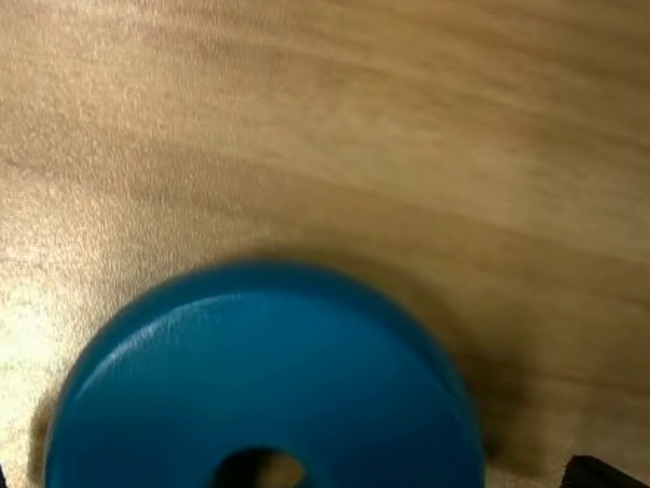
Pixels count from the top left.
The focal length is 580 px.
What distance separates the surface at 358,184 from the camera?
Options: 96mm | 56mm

96mm

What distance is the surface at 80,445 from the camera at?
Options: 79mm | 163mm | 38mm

79mm

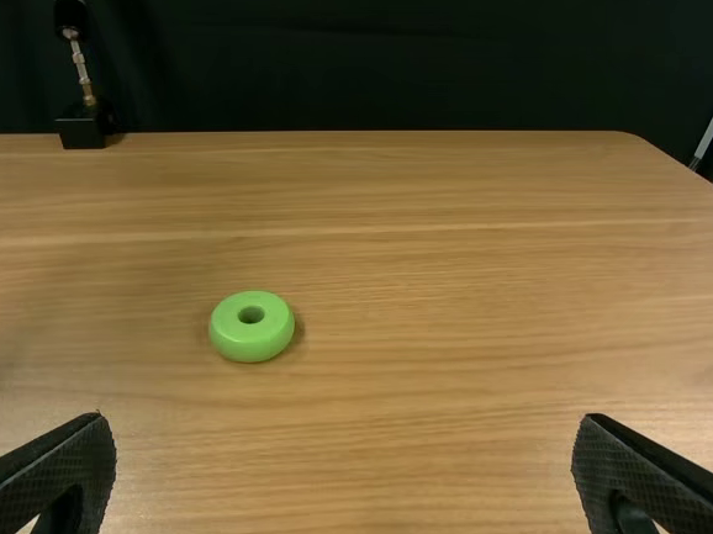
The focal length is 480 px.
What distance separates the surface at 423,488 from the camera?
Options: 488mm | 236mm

236mm

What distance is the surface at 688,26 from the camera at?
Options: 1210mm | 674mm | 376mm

674mm

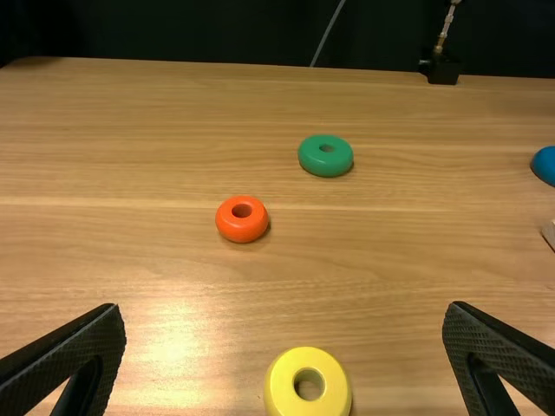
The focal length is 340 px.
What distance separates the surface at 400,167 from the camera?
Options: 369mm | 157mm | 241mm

369mm

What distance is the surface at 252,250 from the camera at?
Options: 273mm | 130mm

273mm

